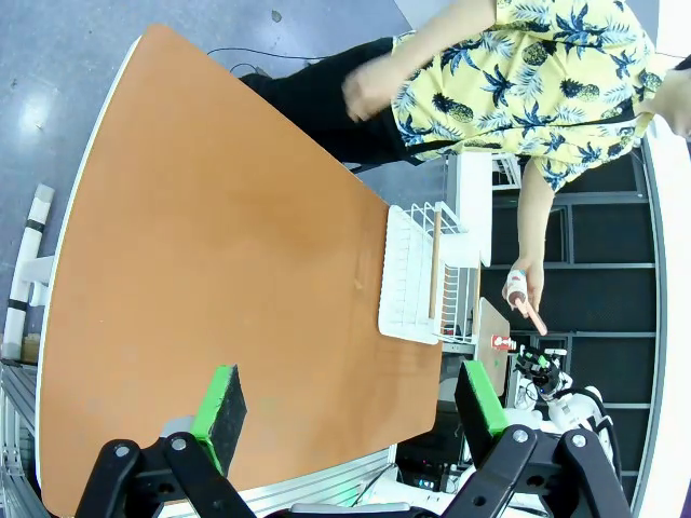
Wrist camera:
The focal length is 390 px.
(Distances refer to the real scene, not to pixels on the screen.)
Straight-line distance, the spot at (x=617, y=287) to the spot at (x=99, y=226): 393.9 cm.
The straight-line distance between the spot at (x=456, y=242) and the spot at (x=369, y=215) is 36.4 cm.
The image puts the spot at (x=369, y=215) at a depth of 84.9 cm.
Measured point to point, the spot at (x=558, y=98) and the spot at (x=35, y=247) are 130.3 cm apart.
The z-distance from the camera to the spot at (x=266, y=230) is 57.2 cm.
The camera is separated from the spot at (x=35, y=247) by 81.5 cm.
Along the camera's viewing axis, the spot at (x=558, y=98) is 65.9 cm out.
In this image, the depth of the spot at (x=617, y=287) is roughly 308.1 cm.
